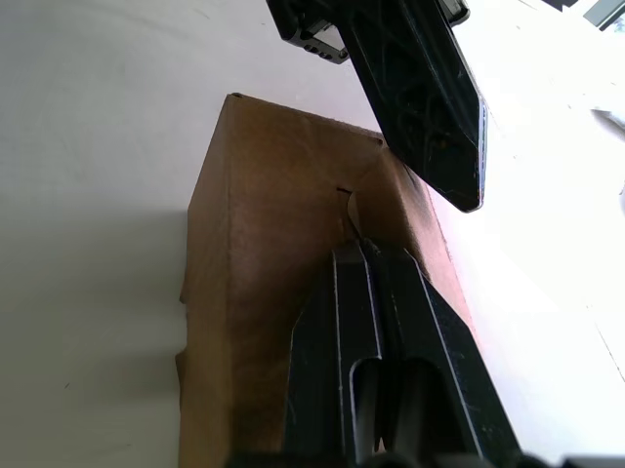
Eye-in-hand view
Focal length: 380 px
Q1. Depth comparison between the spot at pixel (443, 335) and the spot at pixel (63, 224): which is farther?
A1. The spot at pixel (63, 224)

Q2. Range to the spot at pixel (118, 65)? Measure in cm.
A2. 14.9cm

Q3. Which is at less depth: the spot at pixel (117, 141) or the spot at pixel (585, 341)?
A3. The spot at pixel (117, 141)

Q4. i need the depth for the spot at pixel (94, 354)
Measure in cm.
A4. 9.9cm

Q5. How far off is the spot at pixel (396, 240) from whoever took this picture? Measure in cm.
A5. 10.0cm

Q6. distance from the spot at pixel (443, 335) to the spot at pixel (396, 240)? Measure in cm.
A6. 4.2cm

